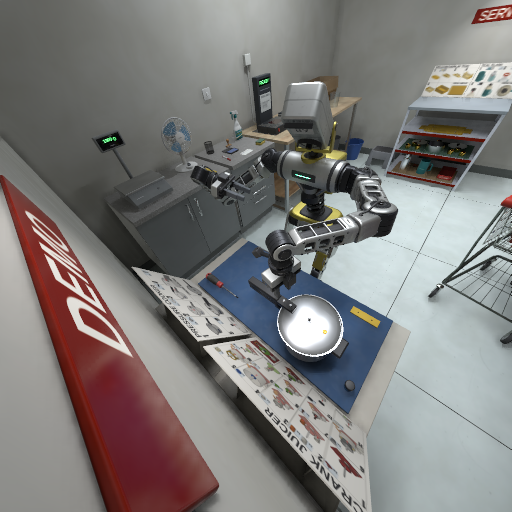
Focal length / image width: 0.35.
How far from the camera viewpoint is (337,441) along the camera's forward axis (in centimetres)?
44.6

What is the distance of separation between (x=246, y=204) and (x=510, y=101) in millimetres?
2906

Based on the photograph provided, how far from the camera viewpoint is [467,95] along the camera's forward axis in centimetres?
227.2

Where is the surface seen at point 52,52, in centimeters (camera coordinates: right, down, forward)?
(-118.4, -118.4, 116.2)

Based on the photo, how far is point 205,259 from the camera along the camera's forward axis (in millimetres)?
2169

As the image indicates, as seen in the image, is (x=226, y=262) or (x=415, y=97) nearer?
(x=226, y=262)

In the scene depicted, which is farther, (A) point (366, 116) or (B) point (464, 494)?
(A) point (366, 116)

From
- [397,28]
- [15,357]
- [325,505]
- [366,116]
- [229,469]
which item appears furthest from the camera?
[366,116]

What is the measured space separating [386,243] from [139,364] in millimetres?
2424

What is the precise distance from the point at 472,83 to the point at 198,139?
3.103 metres

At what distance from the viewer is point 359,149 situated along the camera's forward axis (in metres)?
3.267

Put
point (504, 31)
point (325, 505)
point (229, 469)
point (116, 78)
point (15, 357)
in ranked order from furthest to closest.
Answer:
point (504, 31) > point (116, 78) > point (325, 505) > point (229, 469) > point (15, 357)

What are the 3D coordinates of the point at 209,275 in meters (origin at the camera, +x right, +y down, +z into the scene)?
(-0.218, 0.092, 0.938)

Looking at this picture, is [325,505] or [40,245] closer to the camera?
[40,245]

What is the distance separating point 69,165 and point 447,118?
4139mm

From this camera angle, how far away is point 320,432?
0.442 metres

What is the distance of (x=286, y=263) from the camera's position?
501 mm

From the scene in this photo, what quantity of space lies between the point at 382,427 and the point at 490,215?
8.314ft

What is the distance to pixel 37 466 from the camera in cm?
6.1

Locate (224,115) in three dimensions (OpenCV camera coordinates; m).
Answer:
(-0.335, -1.492, 2.121)

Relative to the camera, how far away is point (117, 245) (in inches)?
74.68

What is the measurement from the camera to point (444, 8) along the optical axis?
84.41 inches

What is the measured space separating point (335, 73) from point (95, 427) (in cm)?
438.4
